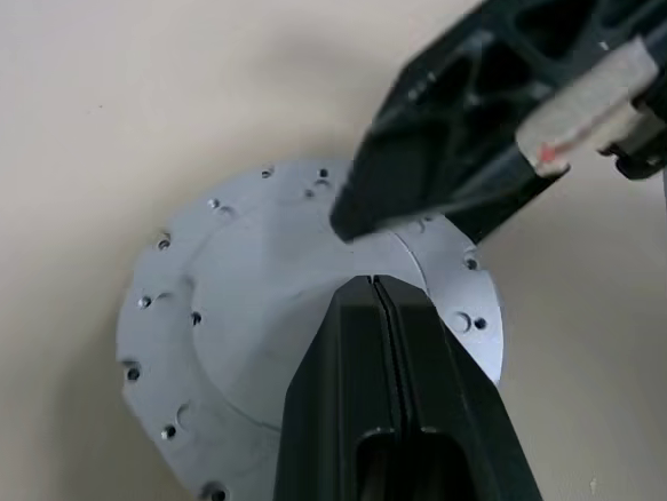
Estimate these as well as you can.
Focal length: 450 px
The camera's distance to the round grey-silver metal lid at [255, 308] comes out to 4.2 inches.
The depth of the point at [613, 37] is 2.6 inches.
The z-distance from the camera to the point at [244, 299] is 4.3 inches.
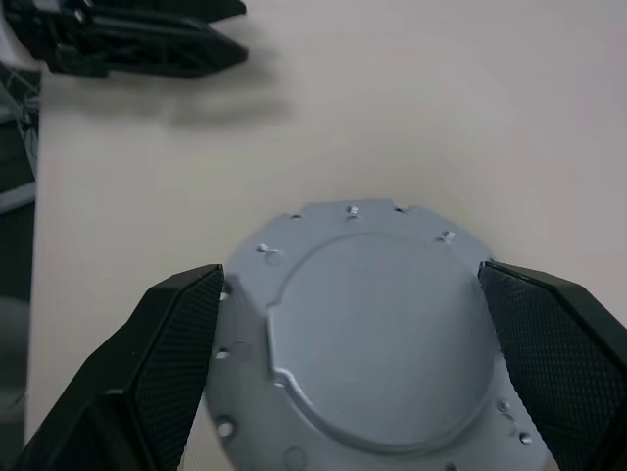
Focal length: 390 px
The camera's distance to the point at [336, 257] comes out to 4.0 inches.
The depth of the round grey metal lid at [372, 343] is 3.5 inches.
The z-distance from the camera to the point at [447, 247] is 4.2 inches.
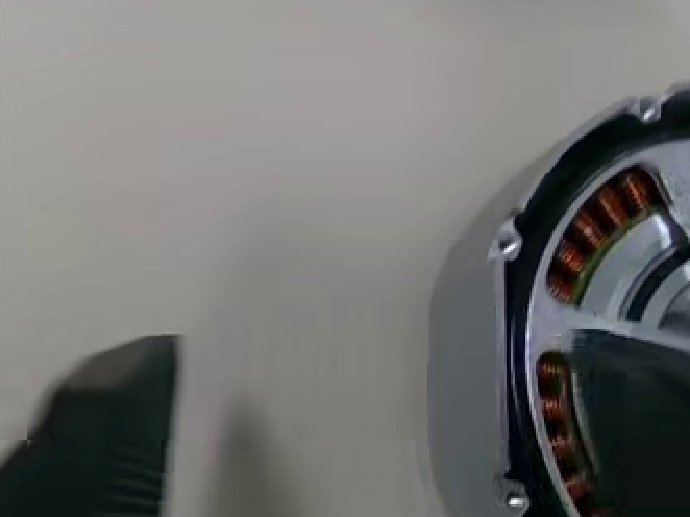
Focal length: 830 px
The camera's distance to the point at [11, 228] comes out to 4.9 inches.
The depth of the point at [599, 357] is 3.9 inches.
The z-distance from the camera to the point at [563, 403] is 4.6 inches.
